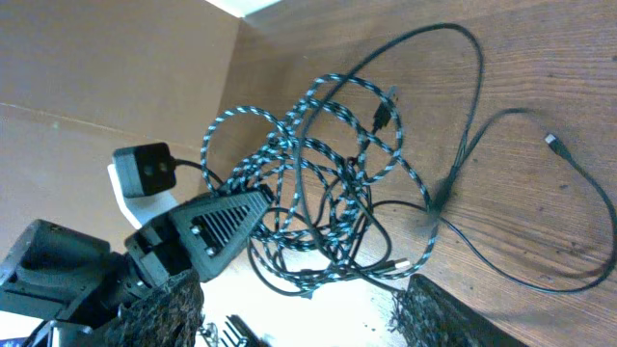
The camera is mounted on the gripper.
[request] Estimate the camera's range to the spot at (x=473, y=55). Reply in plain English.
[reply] The spot at (x=473, y=55) is at a depth of 38.7 centimetres.
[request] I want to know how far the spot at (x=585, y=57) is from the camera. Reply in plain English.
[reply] Measured from the camera, the spot at (x=585, y=57) is 30.2 centimetres away.
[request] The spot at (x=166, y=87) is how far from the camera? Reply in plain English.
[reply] The scene depth at the spot at (x=166, y=87) is 83.9 centimetres.
